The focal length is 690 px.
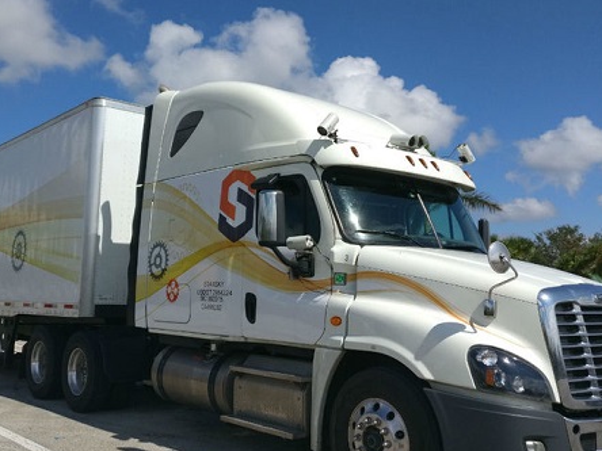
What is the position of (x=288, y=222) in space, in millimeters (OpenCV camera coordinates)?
(-113, -23, 5993)

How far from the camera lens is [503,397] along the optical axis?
4541 mm

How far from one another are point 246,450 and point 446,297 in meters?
3.10

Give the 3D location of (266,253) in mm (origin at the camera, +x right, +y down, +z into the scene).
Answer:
(-314, 258, 6244)

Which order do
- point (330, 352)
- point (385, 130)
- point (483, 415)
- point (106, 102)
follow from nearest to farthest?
point (483, 415)
point (330, 352)
point (385, 130)
point (106, 102)

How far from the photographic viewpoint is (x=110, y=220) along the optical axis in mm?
8890

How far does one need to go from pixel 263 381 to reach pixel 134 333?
3026 millimetres

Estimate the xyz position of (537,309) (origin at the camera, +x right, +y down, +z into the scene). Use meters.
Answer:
(1.59, 0.57, 4.70)

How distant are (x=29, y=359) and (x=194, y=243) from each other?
451cm

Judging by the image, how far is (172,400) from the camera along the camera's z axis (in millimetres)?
7536

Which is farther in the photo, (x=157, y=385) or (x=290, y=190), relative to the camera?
(x=157, y=385)

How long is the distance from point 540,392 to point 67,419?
6.02 m

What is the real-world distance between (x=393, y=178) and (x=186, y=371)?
3.01 metres

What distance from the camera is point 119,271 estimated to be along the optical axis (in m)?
8.93

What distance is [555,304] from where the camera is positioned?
4736 millimetres

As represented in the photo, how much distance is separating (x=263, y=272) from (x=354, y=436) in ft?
5.73

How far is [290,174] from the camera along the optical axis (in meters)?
6.09

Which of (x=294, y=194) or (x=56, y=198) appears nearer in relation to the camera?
(x=294, y=194)

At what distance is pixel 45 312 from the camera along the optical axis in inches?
370

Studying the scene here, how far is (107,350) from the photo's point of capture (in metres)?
8.47

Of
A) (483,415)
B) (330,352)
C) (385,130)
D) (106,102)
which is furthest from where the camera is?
(106,102)

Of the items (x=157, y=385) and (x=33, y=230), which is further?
(x=33, y=230)

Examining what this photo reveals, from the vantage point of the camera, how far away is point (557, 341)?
466cm
